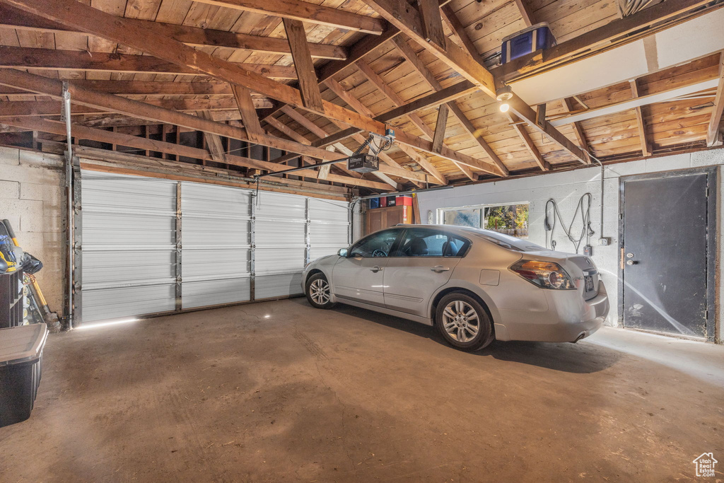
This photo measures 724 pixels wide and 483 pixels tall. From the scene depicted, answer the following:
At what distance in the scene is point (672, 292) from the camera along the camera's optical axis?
439 cm

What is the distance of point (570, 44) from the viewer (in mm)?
2293

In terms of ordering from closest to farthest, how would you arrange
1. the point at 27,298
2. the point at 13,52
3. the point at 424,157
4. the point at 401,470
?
the point at 401,470 → the point at 13,52 → the point at 27,298 → the point at 424,157

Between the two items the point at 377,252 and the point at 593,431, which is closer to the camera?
the point at 593,431

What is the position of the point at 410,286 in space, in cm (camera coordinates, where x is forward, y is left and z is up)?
(388, -63, -58)

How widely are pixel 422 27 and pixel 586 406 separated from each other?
10.2 feet

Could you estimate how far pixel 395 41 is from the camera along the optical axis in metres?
3.15

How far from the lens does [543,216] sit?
5.68 m

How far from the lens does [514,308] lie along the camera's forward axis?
3.03 metres

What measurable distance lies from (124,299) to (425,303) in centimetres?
492

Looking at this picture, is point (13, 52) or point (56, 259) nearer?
point (13, 52)

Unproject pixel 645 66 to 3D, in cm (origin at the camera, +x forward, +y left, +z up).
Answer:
(259, -245, 151)

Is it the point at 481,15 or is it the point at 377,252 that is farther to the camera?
the point at 377,252

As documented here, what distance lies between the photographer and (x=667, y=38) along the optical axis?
7.24 ft

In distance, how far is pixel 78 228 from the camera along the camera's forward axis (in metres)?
4.57

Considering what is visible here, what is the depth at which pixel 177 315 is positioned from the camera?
5340 millimetres

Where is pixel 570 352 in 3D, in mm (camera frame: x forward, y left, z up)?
(3498, -2434, -1298)

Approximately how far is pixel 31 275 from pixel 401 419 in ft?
17.2

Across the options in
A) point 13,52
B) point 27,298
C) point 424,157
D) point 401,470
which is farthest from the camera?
point 424,157

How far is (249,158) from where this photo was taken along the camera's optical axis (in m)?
5.43

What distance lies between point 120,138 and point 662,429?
6863mm

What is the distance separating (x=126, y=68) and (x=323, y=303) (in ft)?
13.6

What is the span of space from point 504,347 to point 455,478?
232cm
